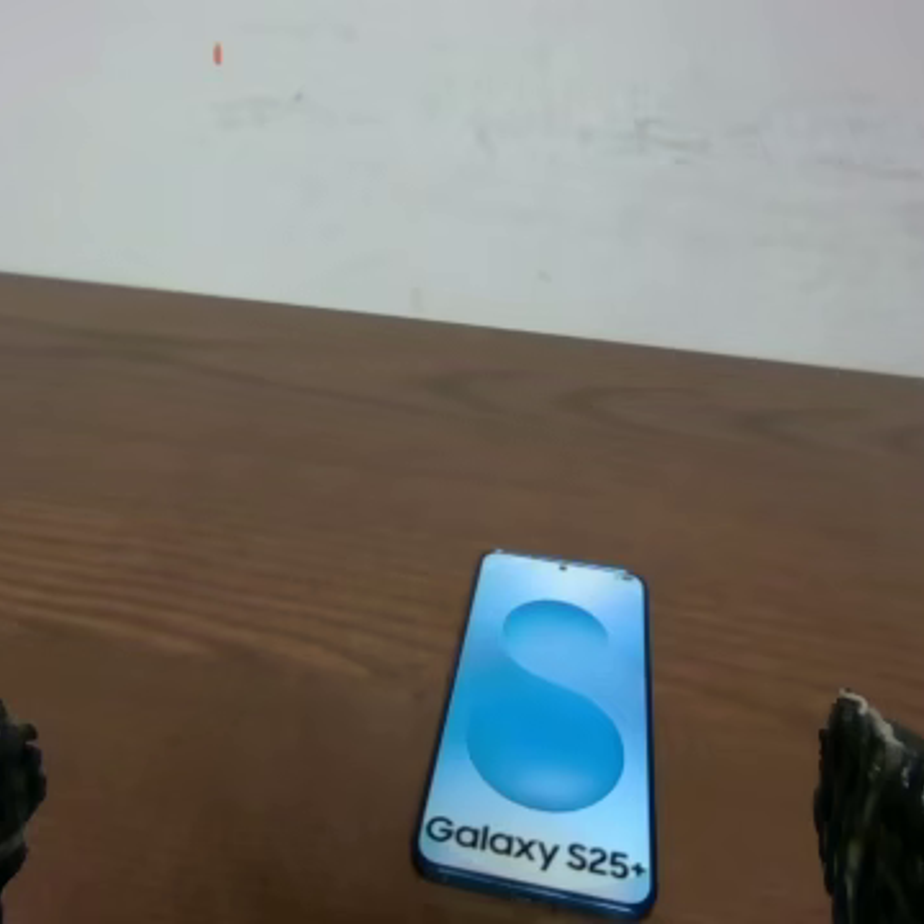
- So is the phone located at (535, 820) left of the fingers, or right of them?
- right
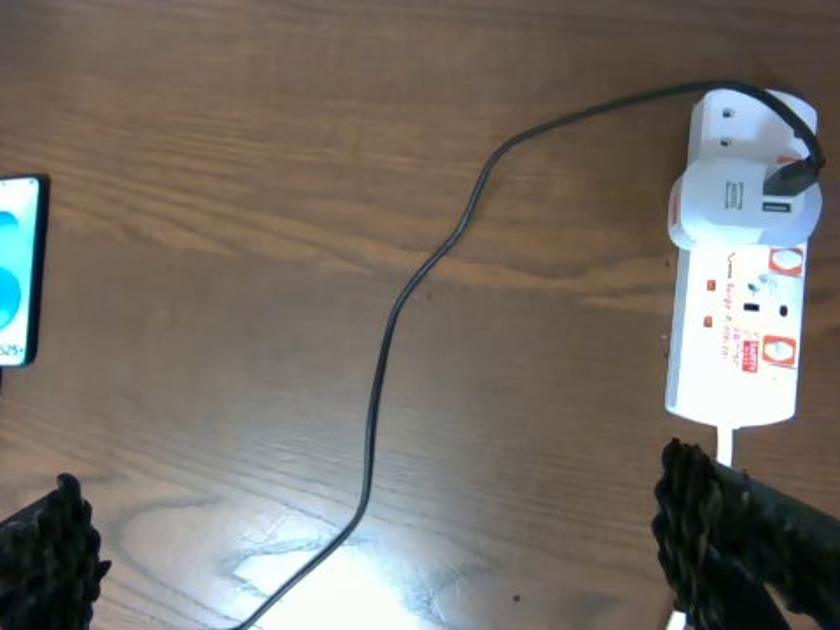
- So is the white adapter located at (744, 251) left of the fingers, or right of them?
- right
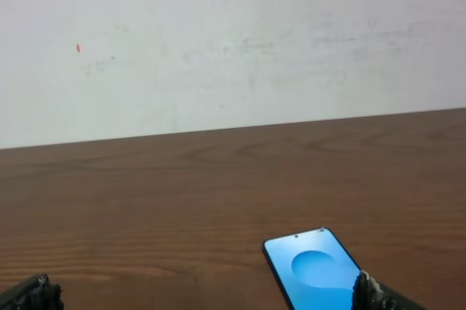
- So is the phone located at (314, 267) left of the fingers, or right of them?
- right
